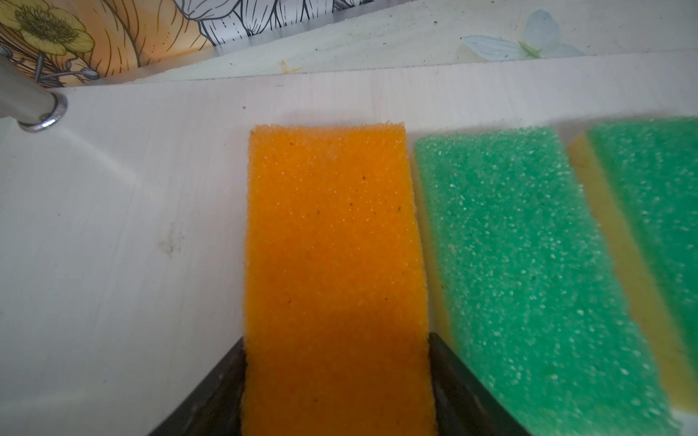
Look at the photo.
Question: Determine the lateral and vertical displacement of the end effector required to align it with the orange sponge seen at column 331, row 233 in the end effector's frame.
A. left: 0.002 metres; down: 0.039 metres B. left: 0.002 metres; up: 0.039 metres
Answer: B. left: 0.002 metres; up: 0.039 metres

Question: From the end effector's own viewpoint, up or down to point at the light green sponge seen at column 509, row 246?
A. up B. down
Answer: A. up

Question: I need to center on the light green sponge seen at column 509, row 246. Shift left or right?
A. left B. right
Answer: B. right

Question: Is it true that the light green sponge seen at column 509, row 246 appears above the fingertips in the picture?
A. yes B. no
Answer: A. yes

